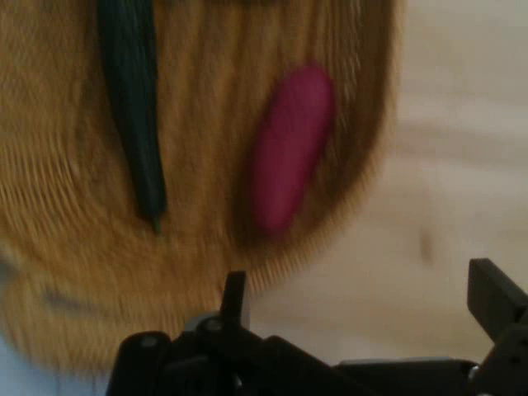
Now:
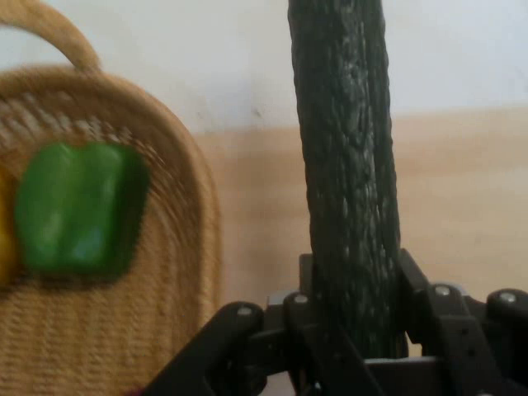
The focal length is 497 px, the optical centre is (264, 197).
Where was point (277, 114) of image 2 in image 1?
out of view
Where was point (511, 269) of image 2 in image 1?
out of view
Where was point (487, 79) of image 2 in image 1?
out of view
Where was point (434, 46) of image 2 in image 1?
out of view
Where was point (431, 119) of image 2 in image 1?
out of view
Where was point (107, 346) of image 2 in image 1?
[262, 41]
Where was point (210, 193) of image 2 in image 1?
out of view
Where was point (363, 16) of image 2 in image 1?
out of view
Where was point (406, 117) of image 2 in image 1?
out of view
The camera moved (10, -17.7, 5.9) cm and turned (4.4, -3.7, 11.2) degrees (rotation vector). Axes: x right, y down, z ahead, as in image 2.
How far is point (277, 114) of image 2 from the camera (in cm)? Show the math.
Match in image 1: out of view, so can't triangulate
Estimated depth ≈ 34.6 cm
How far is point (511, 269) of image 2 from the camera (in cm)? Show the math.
Match in image 1: out of view, so can't triangulate
Estimated depth ≈ 29.6 cm
